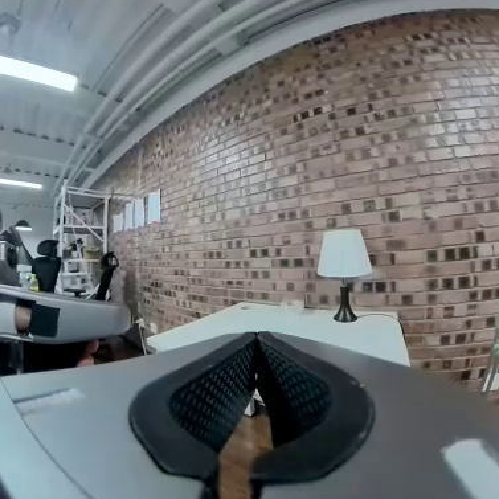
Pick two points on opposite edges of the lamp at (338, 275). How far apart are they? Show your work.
Real size: about 17.0 cm
Edge pixels: (319, 275), (367, 275)
Size in pixels = 367 - 319 = 48 px
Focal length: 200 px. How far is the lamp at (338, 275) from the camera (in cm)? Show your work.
Depth = focal length * real size / size in pixels = 200 * 17.0 / 48 = 70.8 cm
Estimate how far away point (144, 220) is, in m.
1.765
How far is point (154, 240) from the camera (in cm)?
165.2
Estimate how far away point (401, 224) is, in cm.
71.9
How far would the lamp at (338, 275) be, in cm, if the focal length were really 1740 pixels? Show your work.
Depth = focal length * real size / size in pixels = 1740 * 17.0 / 48 = 616.2 cm
